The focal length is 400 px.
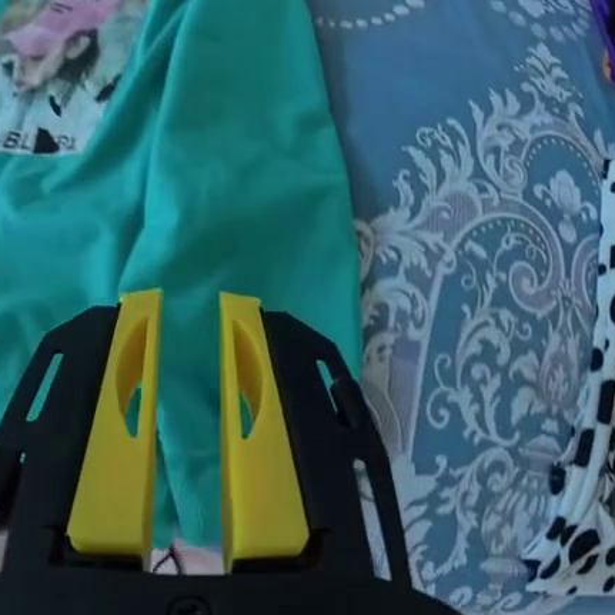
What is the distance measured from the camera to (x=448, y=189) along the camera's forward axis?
1.203 feet

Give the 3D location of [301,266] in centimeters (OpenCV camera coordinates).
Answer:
(-0.4, -3.4, 33.0)

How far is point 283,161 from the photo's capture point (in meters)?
0.34

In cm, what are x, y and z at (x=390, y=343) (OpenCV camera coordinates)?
(7.0, 2.9, 34.2)

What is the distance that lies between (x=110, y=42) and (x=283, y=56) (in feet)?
0.72

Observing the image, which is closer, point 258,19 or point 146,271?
point 146,271

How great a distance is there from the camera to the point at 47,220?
33.6cm

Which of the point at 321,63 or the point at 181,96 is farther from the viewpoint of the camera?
the point at 321,63

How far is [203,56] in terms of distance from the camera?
1.051ft

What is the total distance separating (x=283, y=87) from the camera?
13.98 inches

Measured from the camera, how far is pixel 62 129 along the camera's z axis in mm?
364

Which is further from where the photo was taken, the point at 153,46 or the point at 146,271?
the point at 153,46

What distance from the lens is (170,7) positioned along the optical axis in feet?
1.21

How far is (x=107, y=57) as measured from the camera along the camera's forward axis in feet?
1.25

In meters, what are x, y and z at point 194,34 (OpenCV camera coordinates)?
(-0.090, -0.257, 0.317)

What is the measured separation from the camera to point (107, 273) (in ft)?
1.06

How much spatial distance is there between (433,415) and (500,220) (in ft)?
0.61

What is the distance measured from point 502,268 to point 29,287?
446 mm

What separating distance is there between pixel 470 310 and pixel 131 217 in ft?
1.03

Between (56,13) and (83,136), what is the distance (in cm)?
25.1
